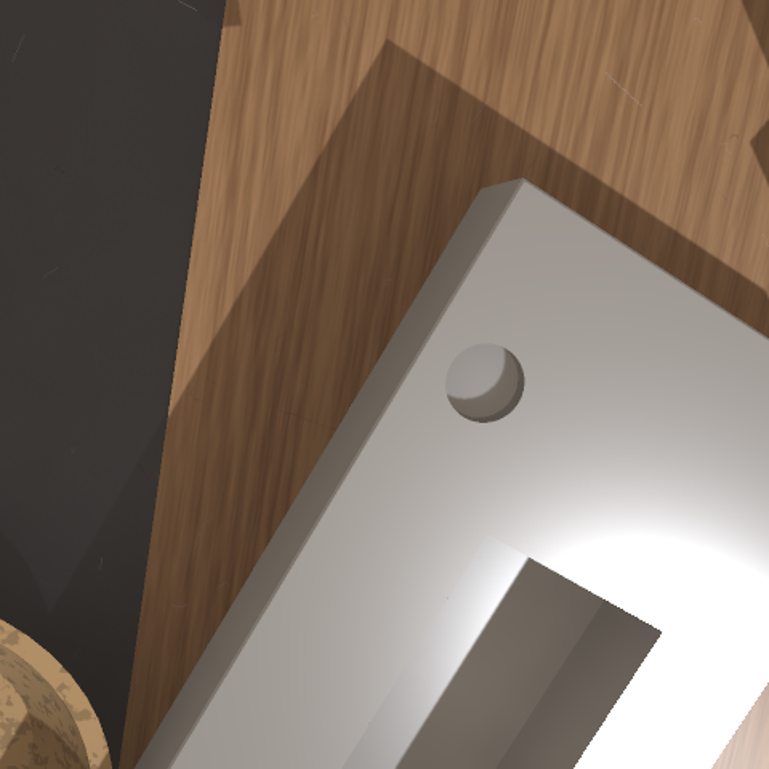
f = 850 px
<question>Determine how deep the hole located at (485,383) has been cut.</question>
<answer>approximately 5 millimetres</answer>
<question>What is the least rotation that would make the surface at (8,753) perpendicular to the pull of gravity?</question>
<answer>approximately 0 deg</answer>
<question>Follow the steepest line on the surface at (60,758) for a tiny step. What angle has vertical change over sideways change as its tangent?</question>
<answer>approximately 46 deg</answer>
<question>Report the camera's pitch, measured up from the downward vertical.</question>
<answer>approximately 11 deg</answer>
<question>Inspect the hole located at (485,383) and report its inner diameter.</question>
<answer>approximately 16 millimetres</answer>
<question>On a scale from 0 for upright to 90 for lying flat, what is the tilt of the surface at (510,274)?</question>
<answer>approximately 90 deg</answer>
